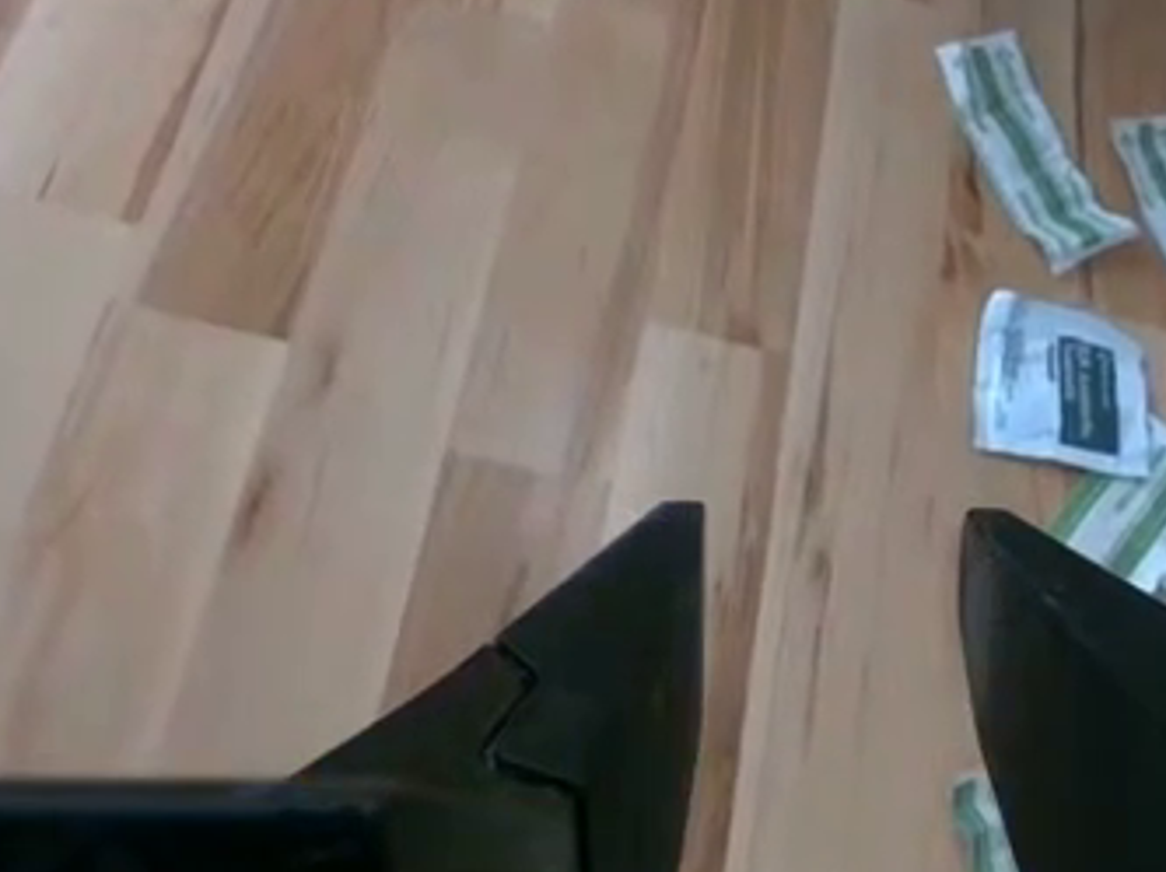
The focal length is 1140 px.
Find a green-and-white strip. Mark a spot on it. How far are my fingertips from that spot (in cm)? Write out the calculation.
Where the fingertips would meet: pixel (847, 579), depth: about 11.0 cm
Green-and-white strip: pixel (1041, 190), depth: about 37.4 cm
Forward = object depth - fingertip depth = 37.4 - 11.0 = 26.4 cm
Right of the fingertips: about 8.9 cm
Down from the fingertips: about -8.2 cm
Straight-line distance = sqrt(forward^2 + right^2 + down^2) = sqrt(26.4^2 + 8.9^2 + (-8.2)^2) = 29.0 cm
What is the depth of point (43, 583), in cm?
25.3
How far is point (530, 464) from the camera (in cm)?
29.5
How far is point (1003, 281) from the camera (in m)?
0.358
